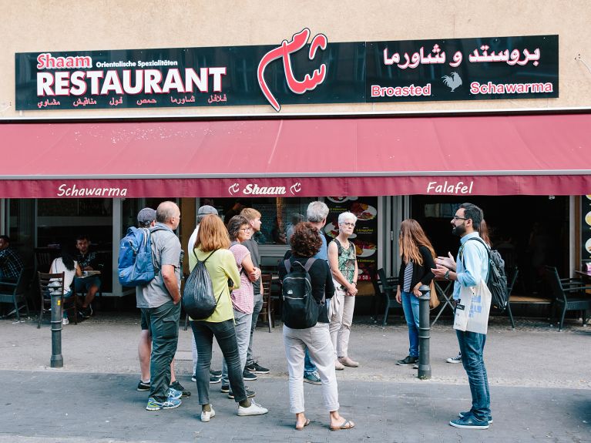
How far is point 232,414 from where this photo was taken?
5.46 m

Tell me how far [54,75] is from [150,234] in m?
6.46

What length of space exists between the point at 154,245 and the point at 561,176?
544cm

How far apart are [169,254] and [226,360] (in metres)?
1.05

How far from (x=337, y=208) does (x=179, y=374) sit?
16.1 ft

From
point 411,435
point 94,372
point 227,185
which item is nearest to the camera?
point 411,435

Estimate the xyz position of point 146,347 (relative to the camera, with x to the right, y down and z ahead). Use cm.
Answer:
(-142, 120, 594)

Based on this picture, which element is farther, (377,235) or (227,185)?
(377,235)

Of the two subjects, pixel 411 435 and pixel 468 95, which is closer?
pixel 411 435

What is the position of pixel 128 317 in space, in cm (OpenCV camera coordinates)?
(-280, 160, 1047)

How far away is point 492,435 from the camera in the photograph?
496 cm

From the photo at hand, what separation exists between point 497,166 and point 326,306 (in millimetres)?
4523

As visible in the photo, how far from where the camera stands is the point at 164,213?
559 cm

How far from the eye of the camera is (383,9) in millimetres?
10125

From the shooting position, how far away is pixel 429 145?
9.30m

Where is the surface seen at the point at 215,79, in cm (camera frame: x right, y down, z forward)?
(-133, -235, 1036)

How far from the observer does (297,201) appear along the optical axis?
1102 cm

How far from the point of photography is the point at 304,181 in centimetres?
843

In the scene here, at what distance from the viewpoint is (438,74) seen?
394 inches

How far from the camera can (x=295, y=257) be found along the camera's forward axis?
5109 mm

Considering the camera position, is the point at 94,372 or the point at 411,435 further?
the point at 94,372

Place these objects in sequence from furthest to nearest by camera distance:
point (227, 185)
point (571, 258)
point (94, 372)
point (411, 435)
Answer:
point (571, 258) → point (227, 185) → point (94, 372) → point (411, 435)

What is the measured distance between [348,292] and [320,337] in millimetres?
1710
